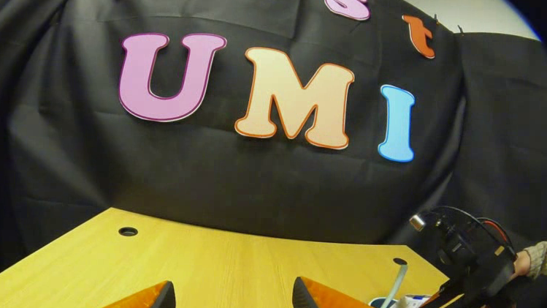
- How much farther from the viewer is pixel (125,101) than the desktop at (208,265)?
- 10.2 centimetres
- Quick sanity check: pixel (409,49) more than 50 centimetres out from the camera? Yes or no?
- yes
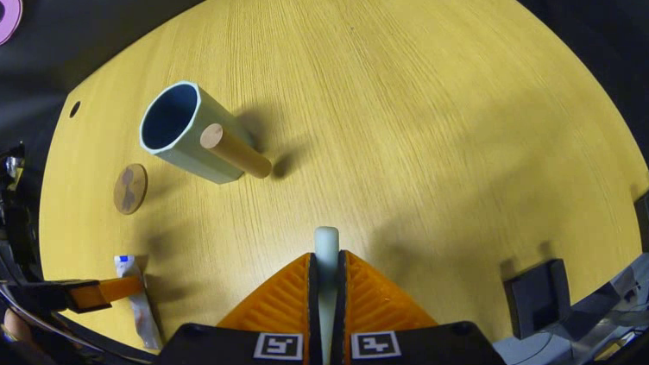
- How much farther from the viewer is the toothbrush at (326,248) than pixel (290,329)?
- 5.9 centimetres
- Quick sanity check: pixel (272,285) more than 30 centimetres out from the camera? Yes or no?
- no
